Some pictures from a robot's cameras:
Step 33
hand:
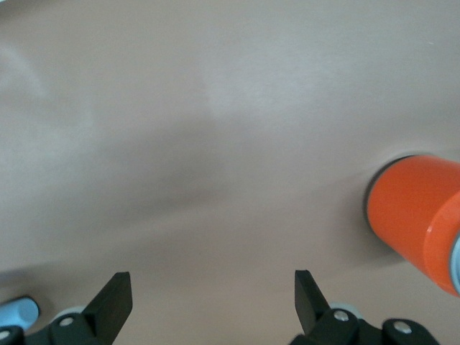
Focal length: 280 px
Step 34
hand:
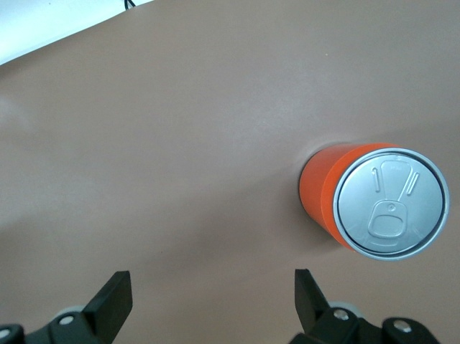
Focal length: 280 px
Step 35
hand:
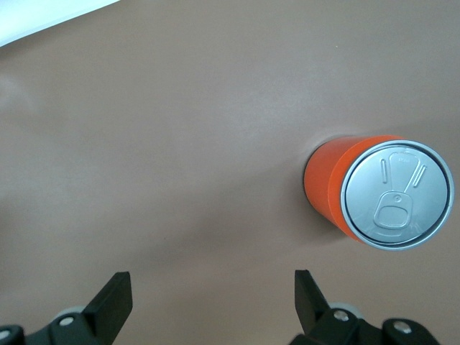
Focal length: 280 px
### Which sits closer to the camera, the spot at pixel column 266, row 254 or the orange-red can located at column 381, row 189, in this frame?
The orange-red can located at column 381, row 189

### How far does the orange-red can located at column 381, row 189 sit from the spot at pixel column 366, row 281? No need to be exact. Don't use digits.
Thirteen inches

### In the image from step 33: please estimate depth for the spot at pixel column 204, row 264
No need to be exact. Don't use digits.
Twenty-two inches

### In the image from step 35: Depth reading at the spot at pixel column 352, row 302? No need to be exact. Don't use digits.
Twenty-five inches

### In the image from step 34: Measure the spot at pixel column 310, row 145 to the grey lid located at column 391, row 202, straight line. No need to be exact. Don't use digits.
Nine inches

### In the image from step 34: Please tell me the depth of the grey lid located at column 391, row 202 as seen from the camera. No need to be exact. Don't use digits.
Sixteen inches

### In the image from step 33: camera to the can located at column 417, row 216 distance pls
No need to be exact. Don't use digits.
Sixteen inches

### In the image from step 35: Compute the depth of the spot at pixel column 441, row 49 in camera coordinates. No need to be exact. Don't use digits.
Twenty-two inches

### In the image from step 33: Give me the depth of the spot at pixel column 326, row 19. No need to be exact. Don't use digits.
Eighteen inches

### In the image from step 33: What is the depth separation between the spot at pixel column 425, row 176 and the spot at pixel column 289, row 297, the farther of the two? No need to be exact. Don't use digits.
Six inches

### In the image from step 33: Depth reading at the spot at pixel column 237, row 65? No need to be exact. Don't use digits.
Nineteen inches

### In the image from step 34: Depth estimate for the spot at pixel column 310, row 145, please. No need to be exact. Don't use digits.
Twenty-three inches

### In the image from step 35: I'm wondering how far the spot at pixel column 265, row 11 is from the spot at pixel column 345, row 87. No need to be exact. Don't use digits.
Nine inches

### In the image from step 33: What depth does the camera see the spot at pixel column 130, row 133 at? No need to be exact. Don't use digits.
Twenty inches

